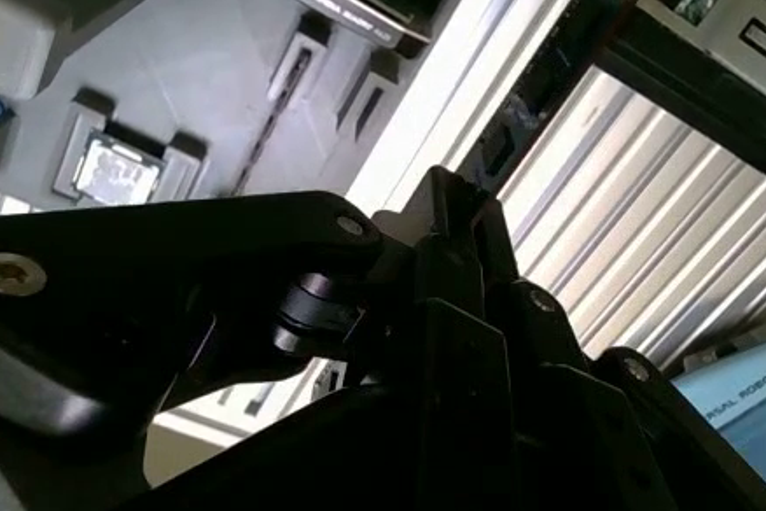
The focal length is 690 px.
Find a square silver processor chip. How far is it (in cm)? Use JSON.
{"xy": [118, 175], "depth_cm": 33.8}
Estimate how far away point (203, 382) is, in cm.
9.3
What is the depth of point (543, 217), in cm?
38.2
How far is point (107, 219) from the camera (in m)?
0.09
